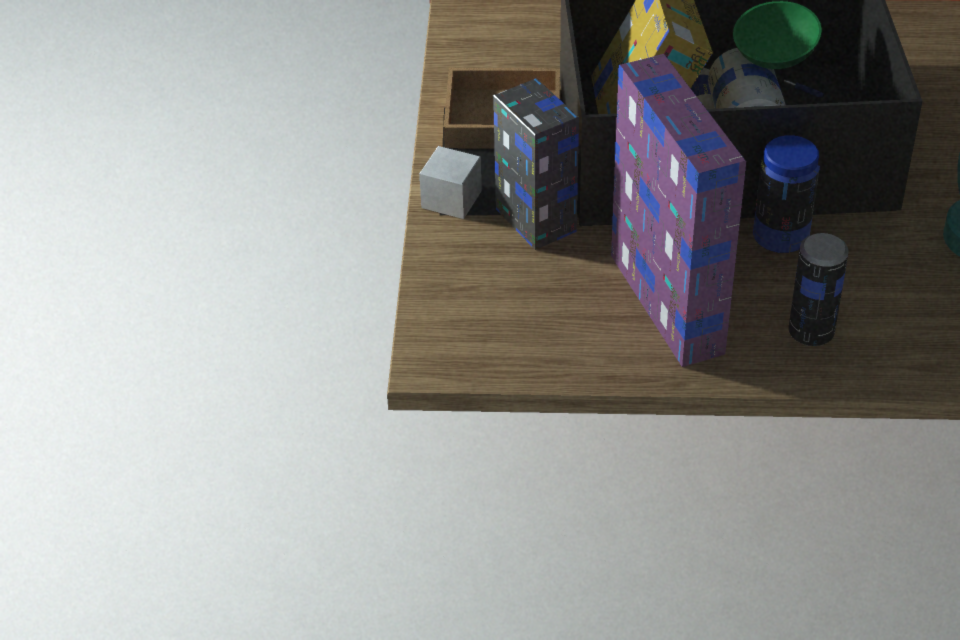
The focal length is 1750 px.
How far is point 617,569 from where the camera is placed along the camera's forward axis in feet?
8.77

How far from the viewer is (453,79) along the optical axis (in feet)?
7.72

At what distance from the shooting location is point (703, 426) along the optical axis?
9.428ft

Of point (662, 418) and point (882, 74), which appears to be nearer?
point (882, 74)

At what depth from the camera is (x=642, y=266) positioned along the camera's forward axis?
6.653 ft

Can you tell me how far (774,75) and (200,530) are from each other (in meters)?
1.16

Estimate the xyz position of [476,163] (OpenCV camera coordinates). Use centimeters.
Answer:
(-0.4, -19.4, 216.8)

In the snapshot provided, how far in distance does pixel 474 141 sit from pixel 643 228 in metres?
0.36

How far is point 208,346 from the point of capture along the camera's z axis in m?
3.03

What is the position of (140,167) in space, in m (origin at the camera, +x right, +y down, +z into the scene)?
(-0.654, -0.294, 3.378)

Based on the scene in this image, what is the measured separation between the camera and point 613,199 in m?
2.06

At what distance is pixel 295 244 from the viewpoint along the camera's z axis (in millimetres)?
3211

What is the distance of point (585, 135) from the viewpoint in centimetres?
206.6

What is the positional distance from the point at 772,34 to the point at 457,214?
0.46 m

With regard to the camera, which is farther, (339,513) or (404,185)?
(404,185)

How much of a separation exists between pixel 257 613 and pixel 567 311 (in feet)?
2.78

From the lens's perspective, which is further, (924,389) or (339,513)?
(339,513)
